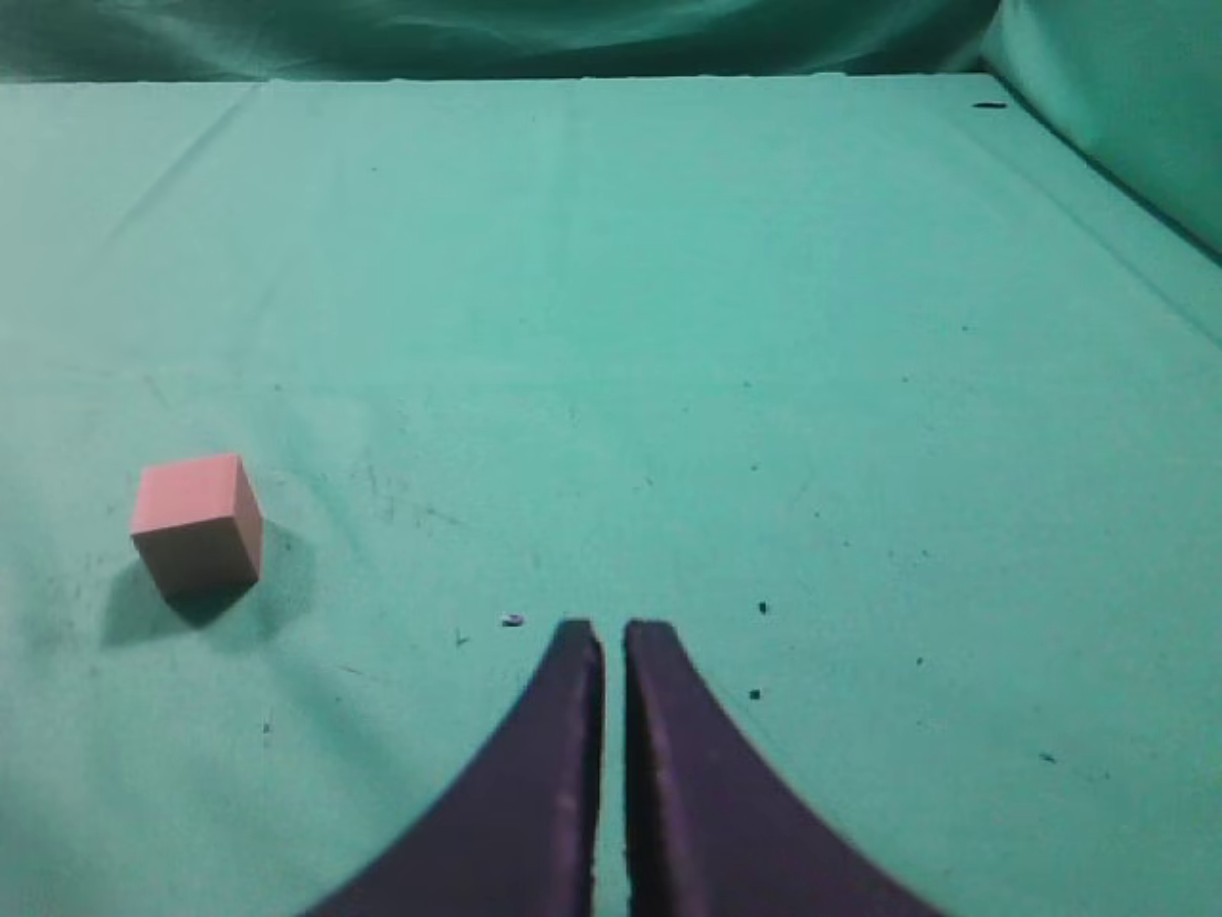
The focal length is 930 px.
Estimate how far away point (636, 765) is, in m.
0.097
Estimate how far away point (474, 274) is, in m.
0.451
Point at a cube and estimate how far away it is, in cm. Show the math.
Location: (197, 520)
Edges: (185, 461), (206, 589)
Size in pixels = √((206 - 185)² + (589 - 461)²) = 130 px
Actual size ≈ 4.1 cm
Depth = focal length × actual size / size in pixels = 930 × 4.1 / 130 = 29.3 cm
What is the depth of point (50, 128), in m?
0.621
